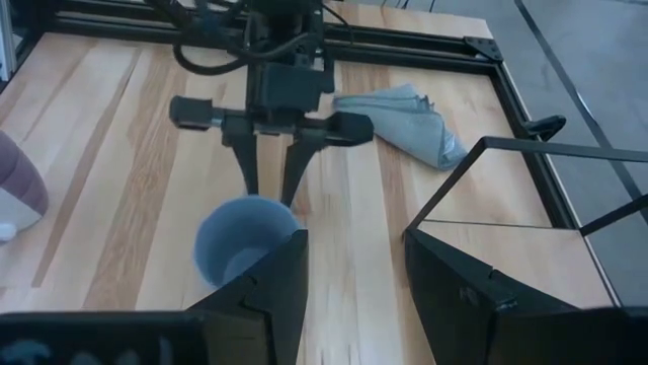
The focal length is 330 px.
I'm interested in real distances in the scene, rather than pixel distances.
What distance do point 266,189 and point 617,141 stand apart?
7.542 ft

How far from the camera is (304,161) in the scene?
31.3cm

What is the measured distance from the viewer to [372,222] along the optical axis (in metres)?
0.397

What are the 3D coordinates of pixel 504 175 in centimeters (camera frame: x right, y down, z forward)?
(25.4, -1.2, 46.6)

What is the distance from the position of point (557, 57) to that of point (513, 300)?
2.854 m

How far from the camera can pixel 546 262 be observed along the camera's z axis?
13.75 inches

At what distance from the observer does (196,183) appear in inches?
15.49

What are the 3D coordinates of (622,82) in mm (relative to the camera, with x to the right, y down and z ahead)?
(1998, -686, 2201)

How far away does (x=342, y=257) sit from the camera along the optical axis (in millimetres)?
370

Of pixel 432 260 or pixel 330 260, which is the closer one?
pixel 432 260

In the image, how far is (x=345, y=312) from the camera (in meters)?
0.338

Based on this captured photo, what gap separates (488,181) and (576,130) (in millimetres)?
1907

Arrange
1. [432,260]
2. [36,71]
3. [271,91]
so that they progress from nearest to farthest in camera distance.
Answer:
[432,260] → [271,91] → [36,71]

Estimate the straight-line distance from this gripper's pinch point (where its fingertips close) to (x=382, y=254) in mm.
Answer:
280

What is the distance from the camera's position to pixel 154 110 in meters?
0.442

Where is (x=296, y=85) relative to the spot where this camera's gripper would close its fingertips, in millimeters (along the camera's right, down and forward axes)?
(-34, -94, 143)

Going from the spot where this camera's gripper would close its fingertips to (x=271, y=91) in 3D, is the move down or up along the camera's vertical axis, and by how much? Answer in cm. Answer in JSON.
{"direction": "up", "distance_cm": 8.9}

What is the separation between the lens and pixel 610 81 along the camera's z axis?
2.188m

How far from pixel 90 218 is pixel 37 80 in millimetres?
241

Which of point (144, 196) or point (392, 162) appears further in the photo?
point (392, 162)

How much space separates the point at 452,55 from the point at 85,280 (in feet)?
2.027

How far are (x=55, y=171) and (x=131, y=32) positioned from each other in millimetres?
251

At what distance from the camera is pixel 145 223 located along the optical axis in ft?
1.175

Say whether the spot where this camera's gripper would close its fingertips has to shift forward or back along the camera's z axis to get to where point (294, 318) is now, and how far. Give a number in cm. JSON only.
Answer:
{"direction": "back", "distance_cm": 2.8}

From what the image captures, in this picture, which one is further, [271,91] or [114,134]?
[114,134]

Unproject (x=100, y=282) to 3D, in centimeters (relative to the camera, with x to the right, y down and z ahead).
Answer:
(-22.2, 9.6, 32.1)

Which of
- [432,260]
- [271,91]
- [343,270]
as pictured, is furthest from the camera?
[343,270]
